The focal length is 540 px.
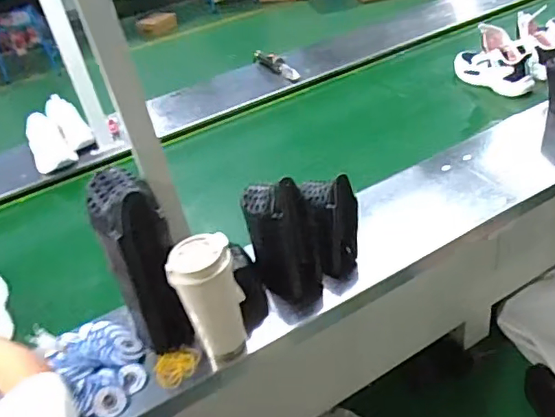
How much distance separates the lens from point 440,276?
4.782ft

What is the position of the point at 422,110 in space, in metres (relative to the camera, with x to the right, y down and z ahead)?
(0.367, -0.247, 1.341)

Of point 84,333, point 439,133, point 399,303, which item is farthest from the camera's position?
point 399,303

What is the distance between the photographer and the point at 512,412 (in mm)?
1402

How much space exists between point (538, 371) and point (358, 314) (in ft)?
1.672

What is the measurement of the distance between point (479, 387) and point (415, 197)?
70.1 cm

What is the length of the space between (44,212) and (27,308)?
1.196 feet

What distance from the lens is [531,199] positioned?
99.7cm

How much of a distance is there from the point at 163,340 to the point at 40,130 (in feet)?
2.681

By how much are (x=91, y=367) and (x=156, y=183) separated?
30.2 centimetres

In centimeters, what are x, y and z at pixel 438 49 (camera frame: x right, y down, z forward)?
(46.5, -45.7, 153.0)

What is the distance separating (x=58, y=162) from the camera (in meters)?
1.425

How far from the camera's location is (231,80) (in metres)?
1.716

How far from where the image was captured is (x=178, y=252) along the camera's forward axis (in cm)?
75.7

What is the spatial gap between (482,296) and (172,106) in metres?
1.055

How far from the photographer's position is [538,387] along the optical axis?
4.580 feet

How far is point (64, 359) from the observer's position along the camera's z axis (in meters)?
0.842

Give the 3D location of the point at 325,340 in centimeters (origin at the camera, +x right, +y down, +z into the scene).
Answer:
(12.4, 34.1, 139.2)

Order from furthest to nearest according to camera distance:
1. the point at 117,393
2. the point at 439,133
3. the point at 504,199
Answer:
the point at 439,133
the point at 504,199
the point at 117,393

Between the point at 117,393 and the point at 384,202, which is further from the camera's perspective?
the point at 384,202

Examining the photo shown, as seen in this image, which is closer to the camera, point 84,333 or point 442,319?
point 84,333

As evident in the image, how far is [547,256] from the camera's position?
150.7 cm

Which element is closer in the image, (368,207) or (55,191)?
(368,207)
